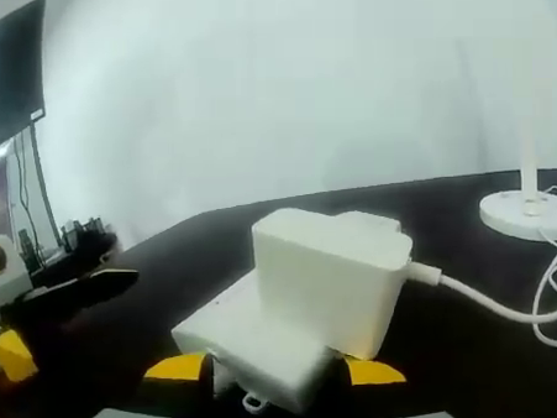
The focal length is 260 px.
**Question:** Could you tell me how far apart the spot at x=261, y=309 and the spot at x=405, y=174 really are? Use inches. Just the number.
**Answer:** 21.0

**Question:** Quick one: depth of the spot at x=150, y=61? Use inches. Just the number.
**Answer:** 29.8

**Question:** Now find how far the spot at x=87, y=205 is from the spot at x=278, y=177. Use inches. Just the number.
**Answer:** 49.7

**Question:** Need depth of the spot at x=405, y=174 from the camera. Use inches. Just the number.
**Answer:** 21.3

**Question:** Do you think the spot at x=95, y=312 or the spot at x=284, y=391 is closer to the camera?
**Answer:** spot at x=284, y=391

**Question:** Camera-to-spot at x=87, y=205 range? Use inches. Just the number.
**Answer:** 49.0

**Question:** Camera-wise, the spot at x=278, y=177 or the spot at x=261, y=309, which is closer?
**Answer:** spot at x=261, y=309

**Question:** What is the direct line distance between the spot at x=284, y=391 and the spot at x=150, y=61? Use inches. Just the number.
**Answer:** 40.4

